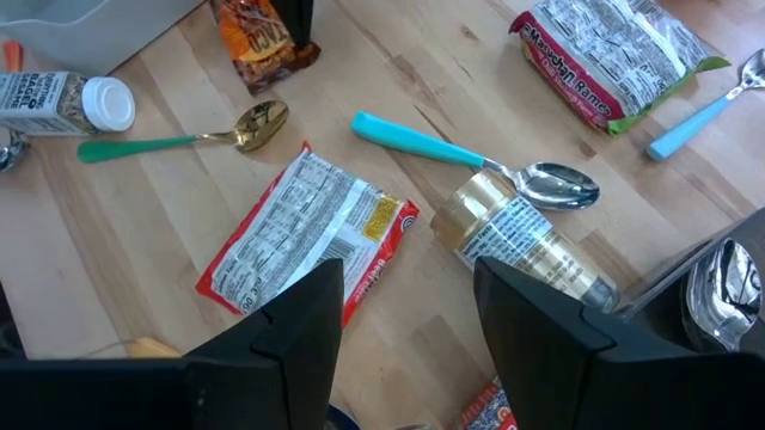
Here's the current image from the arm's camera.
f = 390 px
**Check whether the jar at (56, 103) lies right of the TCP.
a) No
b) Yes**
a) No

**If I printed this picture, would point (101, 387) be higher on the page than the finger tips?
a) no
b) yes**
a) no

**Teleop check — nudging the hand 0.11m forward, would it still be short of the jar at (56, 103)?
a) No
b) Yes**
b) Yes

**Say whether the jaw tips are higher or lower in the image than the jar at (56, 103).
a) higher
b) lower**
b) lower

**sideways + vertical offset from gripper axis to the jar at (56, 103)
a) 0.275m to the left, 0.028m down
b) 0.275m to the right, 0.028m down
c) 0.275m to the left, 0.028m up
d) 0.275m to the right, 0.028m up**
c) 0.275m to the left, 0.028m up

